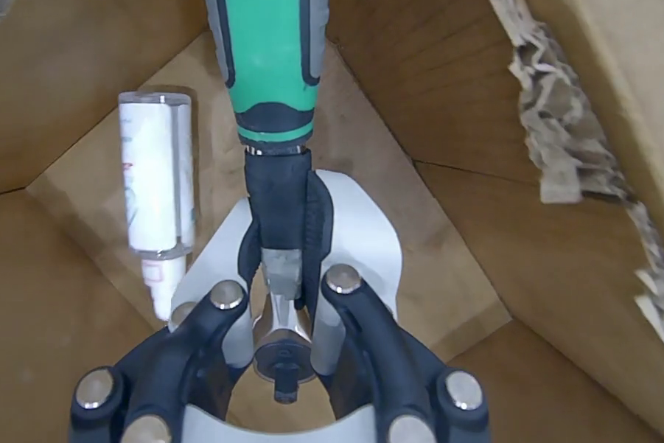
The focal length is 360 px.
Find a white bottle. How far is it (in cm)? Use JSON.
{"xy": [154, 119], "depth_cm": 19.8}
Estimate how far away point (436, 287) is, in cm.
26.3
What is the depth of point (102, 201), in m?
0.248
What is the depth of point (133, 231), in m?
0.218
